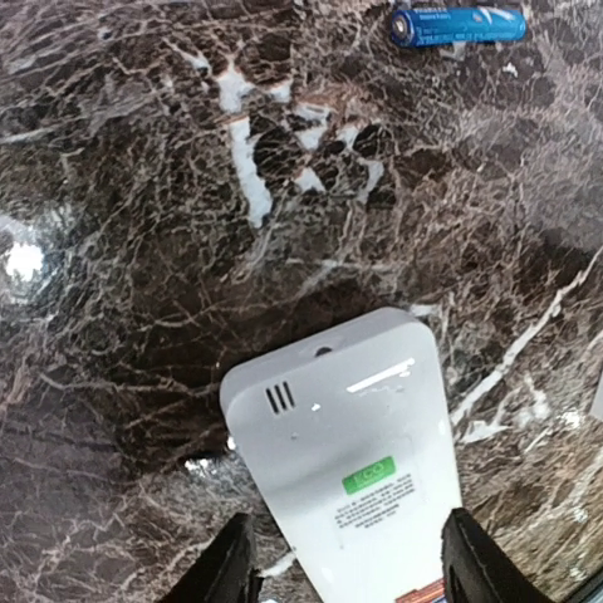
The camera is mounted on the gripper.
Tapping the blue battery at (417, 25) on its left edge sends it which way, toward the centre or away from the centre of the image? Away from the centre.
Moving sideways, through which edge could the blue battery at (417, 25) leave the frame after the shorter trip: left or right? Right.
